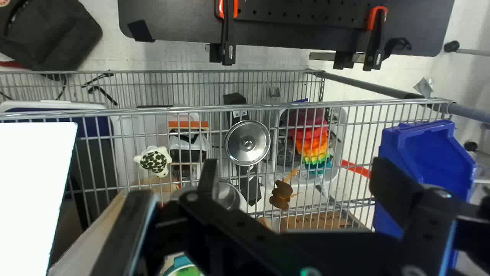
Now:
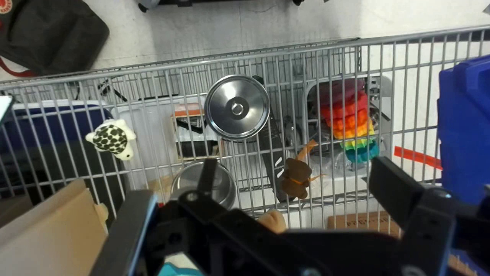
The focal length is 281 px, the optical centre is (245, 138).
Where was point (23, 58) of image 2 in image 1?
[16, 52]
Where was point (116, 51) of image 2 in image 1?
[107, 52]
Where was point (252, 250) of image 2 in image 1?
on the gripper
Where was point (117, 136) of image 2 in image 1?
[160, 160]
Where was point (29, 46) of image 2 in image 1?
[26, 43]
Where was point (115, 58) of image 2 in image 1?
[106, 59]
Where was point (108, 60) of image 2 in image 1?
[98, 60]
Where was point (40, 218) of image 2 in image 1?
[101, 221]
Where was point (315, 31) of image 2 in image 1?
[289, 58]
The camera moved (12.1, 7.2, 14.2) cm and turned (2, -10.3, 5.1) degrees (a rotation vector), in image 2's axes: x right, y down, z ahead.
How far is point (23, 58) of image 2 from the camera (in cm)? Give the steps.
In image 1: (16, 52)
Lens distortion: small
Without the rotation = (16, 52) rotated by (-2, 10.3, -5.1) degrees = (86, 88)
Shift in x = 86 - 23 = 63 px
Pixels from centre = 86 - 245 = -159 px
Depth = (focal length × move right - pixels from centre × move ahead) / shift = (281 × 12.1 - (-159) × 14.2) / 63 = (3400.1 - (-2257.8)) / 63 = 5657.9 / 63 = 89.8 cm
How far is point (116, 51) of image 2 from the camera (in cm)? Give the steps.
In image 1: (107, 52)
Lens distortion: small
Without the rotation = (107, 52) rotated by (-2, 10.3, -5.1) degrees = (160, 78)
Shift in x = 160 - 116 = 44 px
Pixels from centre = 160 - 245 = -85 px
Depth = (focal length × move right - pixels from centre × move ahead) / shift = (281 × 12.1 - (-85) × 14.2) / 44 = (3400.1 - (-1207)) / 44 = 4607.1 / 44 = 104.7 cm
